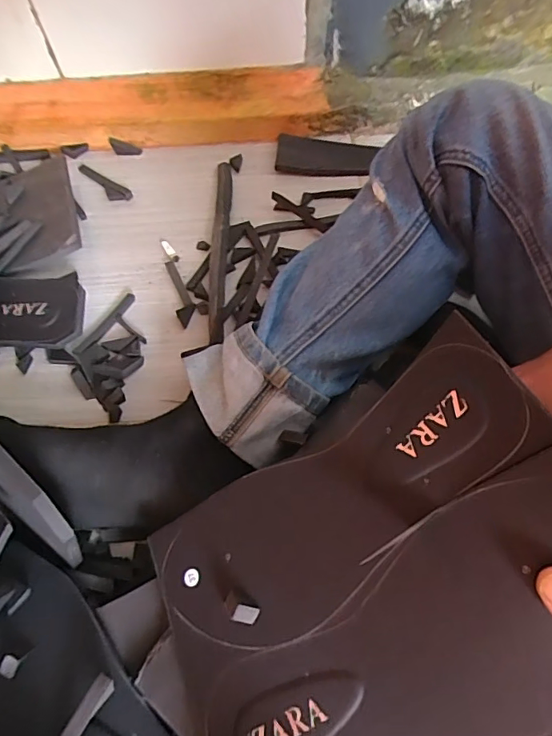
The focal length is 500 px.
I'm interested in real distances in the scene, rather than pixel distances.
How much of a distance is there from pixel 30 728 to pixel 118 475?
155 millimetres

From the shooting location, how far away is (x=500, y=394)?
0.828 ft

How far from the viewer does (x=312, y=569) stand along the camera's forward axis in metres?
0.287

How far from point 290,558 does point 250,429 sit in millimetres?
114

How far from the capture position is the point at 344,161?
0.624 meters

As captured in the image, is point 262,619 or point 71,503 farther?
point 71,503

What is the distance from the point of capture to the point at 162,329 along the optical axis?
0.515m

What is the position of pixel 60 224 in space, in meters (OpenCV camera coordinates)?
(-0.233, -0.156, 0.550)

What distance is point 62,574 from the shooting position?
0.354 m

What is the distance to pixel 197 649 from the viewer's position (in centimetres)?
30.2

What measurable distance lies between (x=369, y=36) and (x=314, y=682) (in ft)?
2.239

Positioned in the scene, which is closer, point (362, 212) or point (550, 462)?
point (550, 462)

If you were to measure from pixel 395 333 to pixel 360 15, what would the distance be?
0.443m

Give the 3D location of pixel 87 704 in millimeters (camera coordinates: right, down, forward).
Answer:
(-108, 194, 287)

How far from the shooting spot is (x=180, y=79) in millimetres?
636

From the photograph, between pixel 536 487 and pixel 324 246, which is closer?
pixel 536 487

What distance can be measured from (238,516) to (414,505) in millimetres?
116

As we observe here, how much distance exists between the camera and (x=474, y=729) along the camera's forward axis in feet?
0.737

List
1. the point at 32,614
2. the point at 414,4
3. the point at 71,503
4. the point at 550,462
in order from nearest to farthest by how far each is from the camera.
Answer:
1. the point at 550,462
2. the point at 32,614
3. the point at 71,503
4. the point at 414,4

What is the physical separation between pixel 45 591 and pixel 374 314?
1.021ft

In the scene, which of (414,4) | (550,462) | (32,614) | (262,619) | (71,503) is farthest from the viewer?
(414,4)

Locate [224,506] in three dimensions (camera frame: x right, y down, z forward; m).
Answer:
(-0.034, 0.091, 0.326)

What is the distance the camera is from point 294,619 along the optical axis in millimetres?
281
